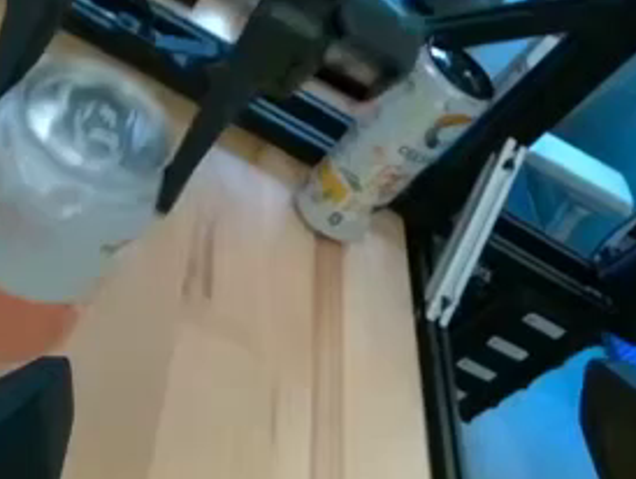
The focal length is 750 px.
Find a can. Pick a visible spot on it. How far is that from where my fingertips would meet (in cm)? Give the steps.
Where the fingertips would meet: pixel (324, 388), depth: about 11.0 cm
Can: pixel (421, 112), depth: about 47.7 cm
Forward = object depth - fingertip depth = 47.7 - 11.0 = 36.7 cm
Right of the fingertips: about 9.5 cm
Down from the fingertips: about -11.0 cm
Total distance = sqrt(forward^2 + right^2 + down^2) = sqrt(36.7^2 + 9.5^2 + (-11.0)^2) = 39.5 cm
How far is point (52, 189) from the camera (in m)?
0.241
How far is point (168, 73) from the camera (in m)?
0.558
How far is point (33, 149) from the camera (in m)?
0.240
